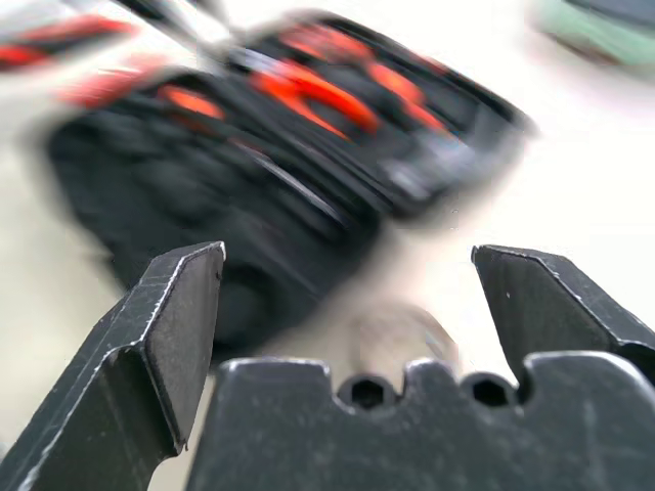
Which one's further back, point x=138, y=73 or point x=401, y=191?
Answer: point x=138, y=73
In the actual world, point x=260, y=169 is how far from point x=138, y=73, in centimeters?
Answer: 20
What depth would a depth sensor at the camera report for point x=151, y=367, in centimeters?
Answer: 6
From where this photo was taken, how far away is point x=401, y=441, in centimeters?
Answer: 4
